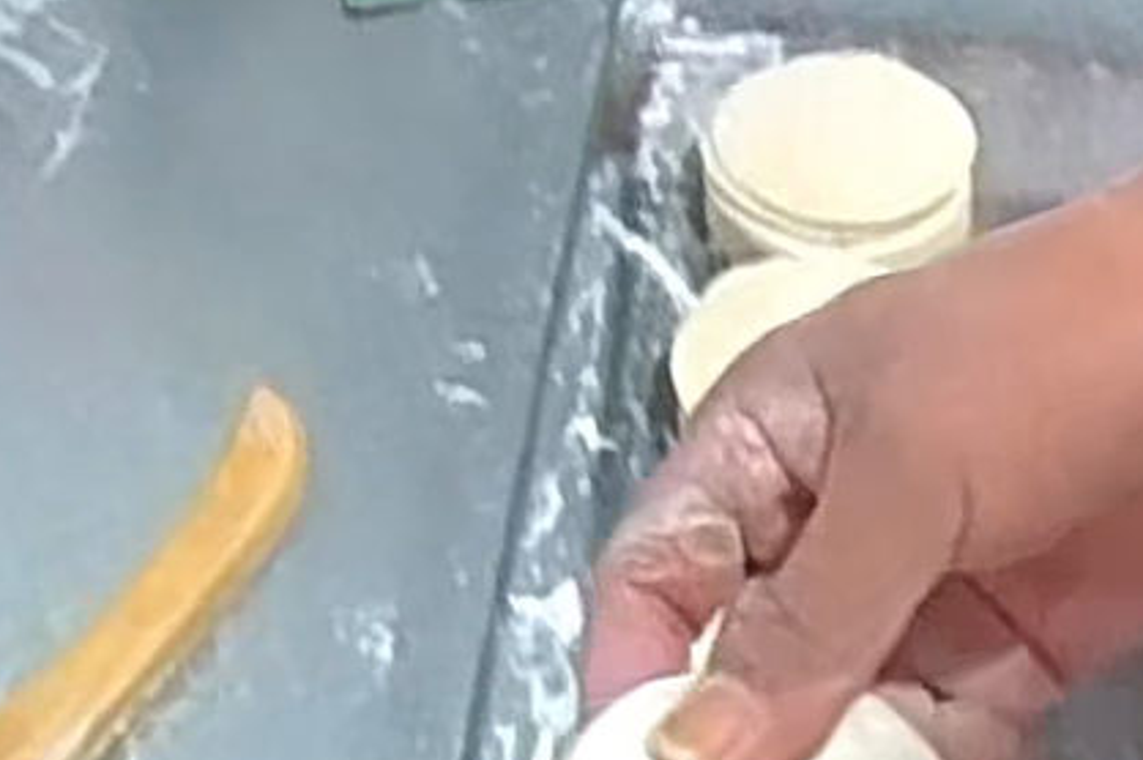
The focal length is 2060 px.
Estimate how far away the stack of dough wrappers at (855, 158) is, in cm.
69.0
